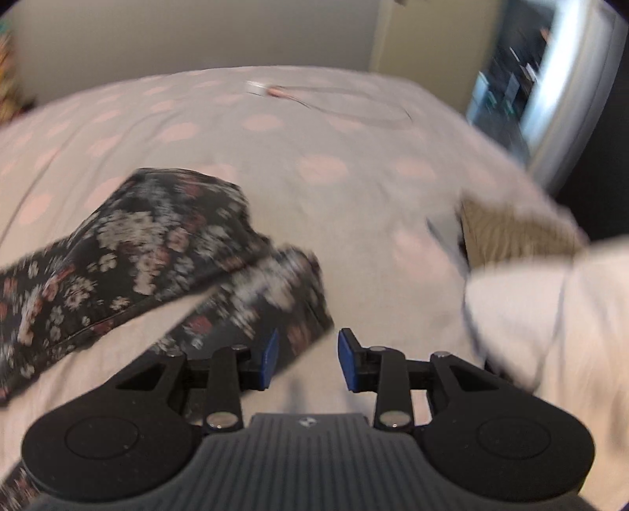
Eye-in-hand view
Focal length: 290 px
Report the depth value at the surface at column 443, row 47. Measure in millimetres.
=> 1262 mm
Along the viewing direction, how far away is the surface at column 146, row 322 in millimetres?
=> 215 mm
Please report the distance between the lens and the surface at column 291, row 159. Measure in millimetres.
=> 387 mm
